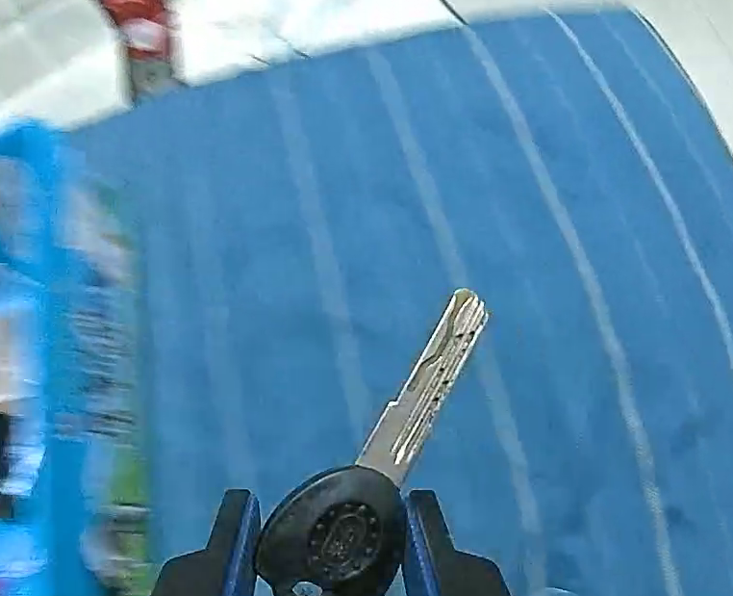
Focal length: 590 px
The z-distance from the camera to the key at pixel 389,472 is 121 mm.
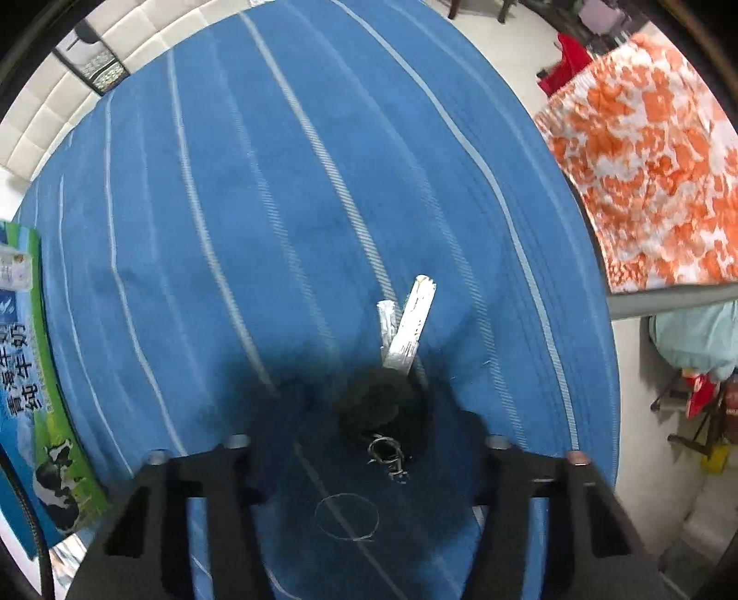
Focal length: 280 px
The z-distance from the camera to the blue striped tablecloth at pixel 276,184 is 119 mm.
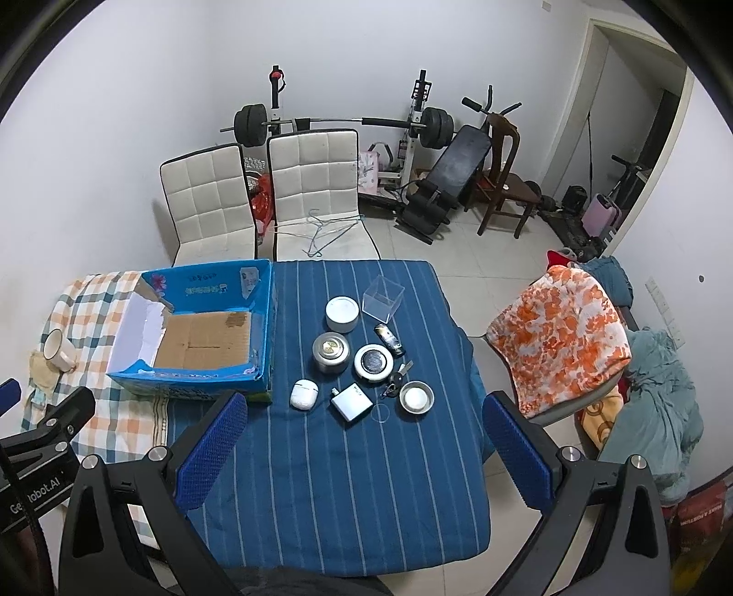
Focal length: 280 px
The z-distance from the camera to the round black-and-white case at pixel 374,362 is 526 mm.
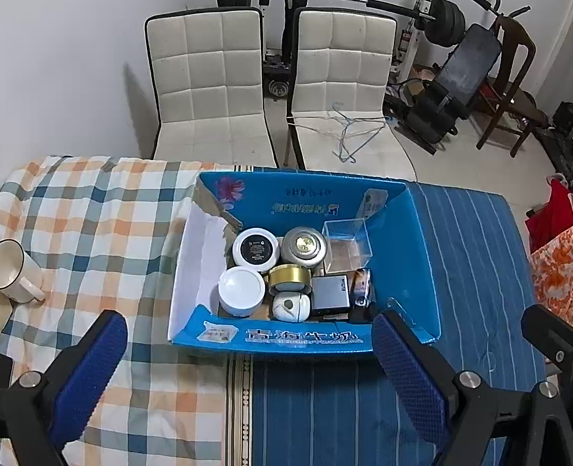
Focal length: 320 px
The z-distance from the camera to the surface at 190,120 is 1120 mm.
